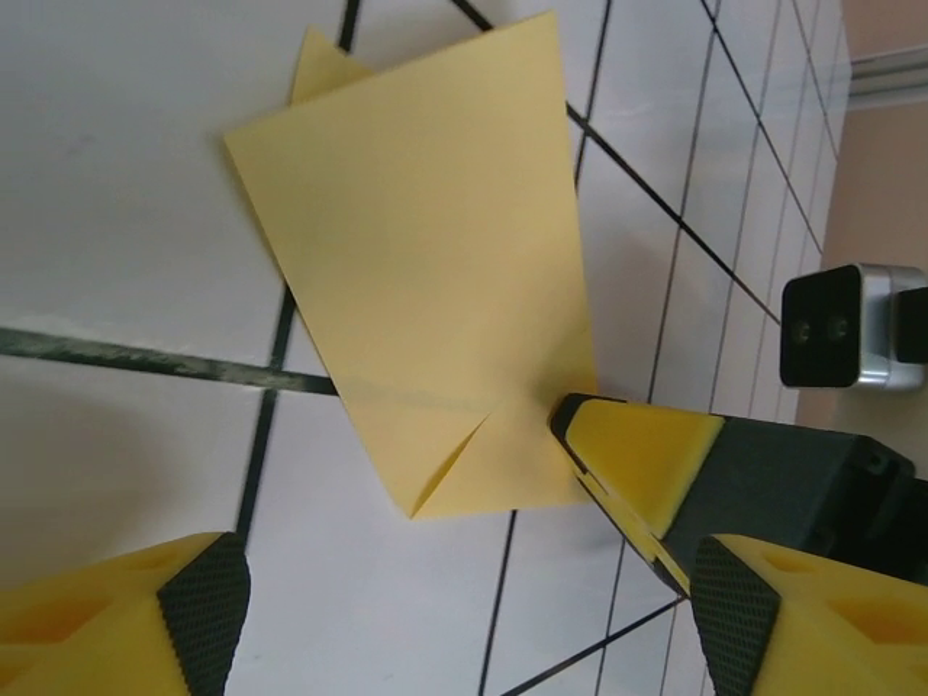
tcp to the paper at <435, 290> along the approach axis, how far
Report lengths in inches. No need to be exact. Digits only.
3
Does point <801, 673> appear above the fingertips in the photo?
no
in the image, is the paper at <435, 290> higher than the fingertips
yes
